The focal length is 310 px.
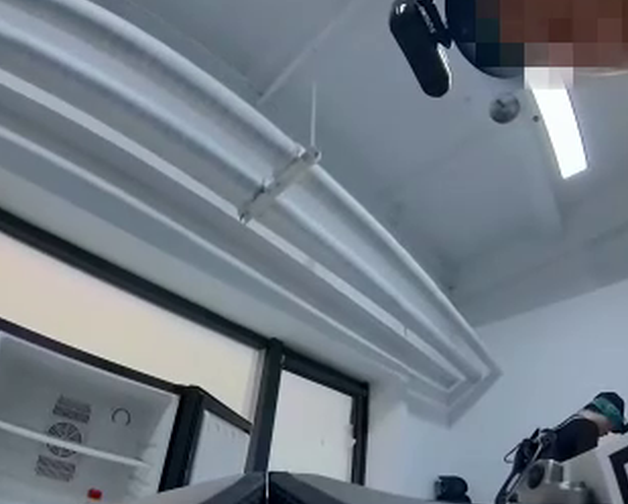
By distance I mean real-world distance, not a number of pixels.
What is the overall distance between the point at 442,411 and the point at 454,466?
0.48m

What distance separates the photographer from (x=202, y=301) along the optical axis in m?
1.38

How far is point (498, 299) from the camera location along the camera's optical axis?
275.1 cm

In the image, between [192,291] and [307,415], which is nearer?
[192,291]

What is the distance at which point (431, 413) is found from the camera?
2.25 meters

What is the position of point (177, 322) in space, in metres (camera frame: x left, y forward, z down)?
(0.645, 1.332, 0.323)

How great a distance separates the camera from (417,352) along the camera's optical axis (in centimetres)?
214.4

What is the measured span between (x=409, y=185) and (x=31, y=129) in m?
2.45

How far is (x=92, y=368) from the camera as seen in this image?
440mm

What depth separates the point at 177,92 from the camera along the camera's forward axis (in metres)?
0.82

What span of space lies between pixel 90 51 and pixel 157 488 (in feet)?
4.02

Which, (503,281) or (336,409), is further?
(503,281)

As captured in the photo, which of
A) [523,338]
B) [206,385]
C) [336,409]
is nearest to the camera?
[206,385]

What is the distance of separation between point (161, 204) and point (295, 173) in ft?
1.89

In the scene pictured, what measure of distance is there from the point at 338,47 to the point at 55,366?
207.6cm

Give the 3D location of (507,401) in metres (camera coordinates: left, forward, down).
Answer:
(-1.633, 2.182, 1.138)

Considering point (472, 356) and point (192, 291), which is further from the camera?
point (472, 356)

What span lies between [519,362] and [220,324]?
7.987 feet

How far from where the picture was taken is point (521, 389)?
217.0 centimetres

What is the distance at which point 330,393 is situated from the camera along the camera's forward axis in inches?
71.88

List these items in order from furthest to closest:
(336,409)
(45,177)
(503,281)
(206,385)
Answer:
1. (503,281)
2. (336,409)
3. (206,385)
4. (45,177)

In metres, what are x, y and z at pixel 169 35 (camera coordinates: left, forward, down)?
(0.781, 1.560, -1.323)

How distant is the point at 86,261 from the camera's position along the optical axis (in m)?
1.08
